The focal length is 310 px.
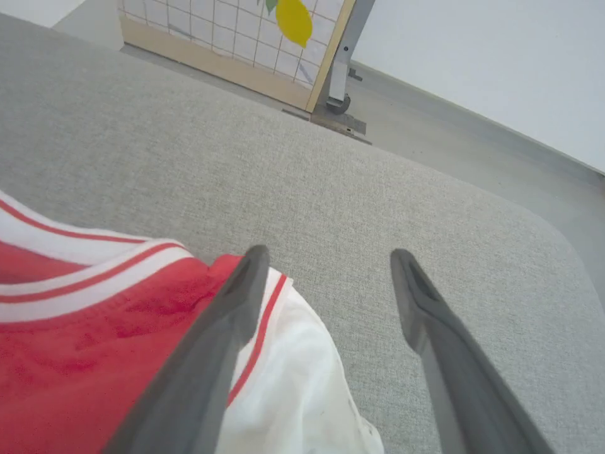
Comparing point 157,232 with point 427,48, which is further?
point 427,48

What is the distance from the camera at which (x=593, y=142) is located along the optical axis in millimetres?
887

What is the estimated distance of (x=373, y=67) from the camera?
2.749ft

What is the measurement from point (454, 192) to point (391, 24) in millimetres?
652

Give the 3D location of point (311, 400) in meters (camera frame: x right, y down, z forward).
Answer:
(0.004, 0.083, 0.149)

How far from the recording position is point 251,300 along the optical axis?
88 mm

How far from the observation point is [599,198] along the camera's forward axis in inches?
39.14

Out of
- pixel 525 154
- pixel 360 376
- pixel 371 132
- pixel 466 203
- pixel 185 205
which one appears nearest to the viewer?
pixel 360 376

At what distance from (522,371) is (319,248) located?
0.539ft

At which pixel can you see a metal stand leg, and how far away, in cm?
(341,94), 78.2 cm

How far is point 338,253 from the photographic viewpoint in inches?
8.15

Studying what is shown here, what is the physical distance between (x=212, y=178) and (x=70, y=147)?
0.280 ft

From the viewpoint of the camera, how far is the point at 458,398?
6.0 centimetres

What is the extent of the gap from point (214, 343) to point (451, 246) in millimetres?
224

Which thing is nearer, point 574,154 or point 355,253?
point 355,253

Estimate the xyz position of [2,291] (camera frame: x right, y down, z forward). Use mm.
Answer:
(-136, 29, 142)

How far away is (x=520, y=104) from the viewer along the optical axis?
2.762 ft

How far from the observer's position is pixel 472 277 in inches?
9.23
